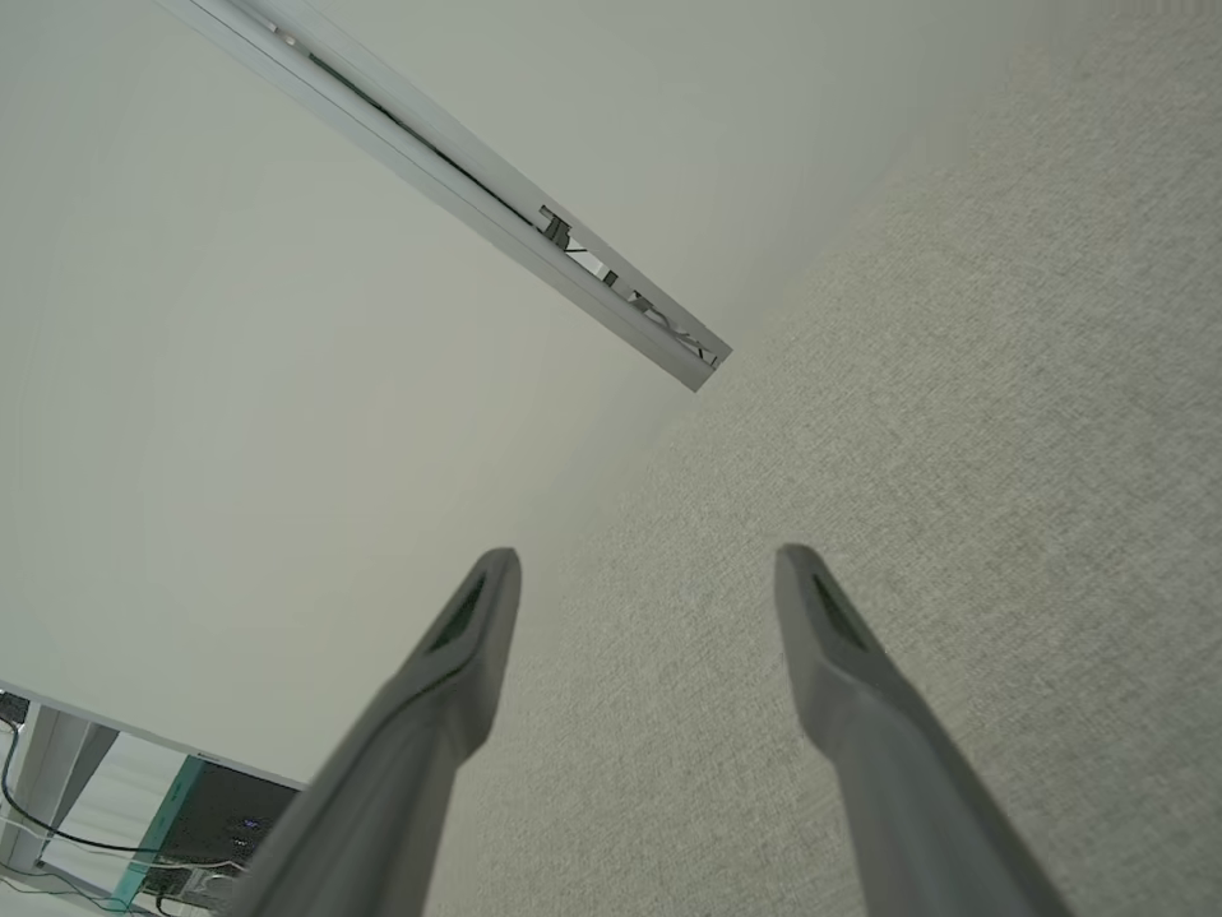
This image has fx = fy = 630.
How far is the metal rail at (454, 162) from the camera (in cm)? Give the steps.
True size ≈ 7.3 cm
Edges: (429, 197), (474, 135)
Apparent size = √((474 − 429)² + (197 − 135)²) = 77 px
Distance = focal length × true size / apparent size = 630 × 7.3 / 77 = 59.7 cm
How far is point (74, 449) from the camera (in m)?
0.721
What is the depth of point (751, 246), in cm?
66.3
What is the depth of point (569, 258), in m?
0.663
